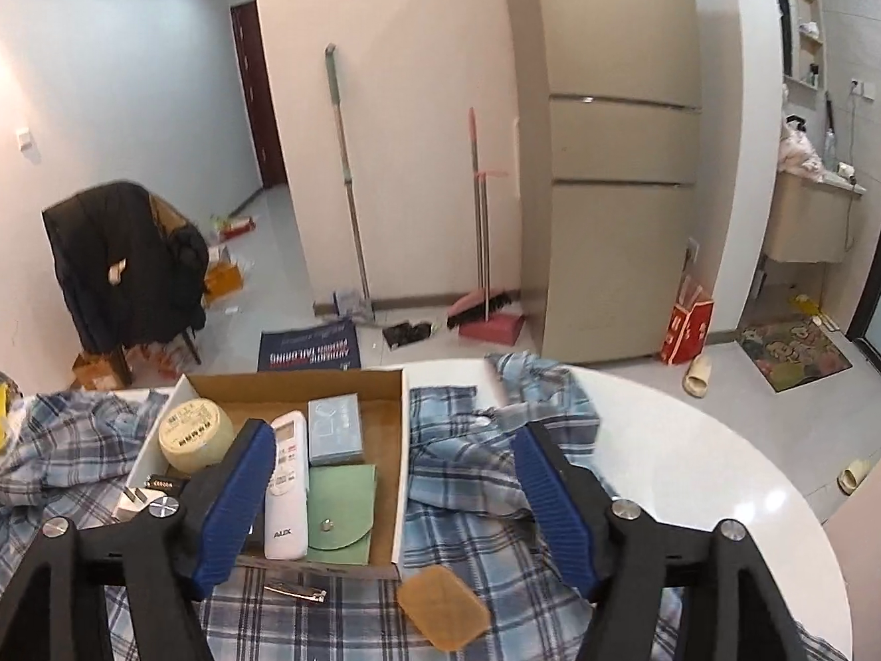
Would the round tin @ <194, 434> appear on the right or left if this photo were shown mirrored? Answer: Right
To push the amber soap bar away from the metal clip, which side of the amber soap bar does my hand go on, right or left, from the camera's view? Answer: Left
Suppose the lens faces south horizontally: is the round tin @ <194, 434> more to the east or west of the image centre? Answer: East
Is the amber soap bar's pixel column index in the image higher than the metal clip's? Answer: Yes
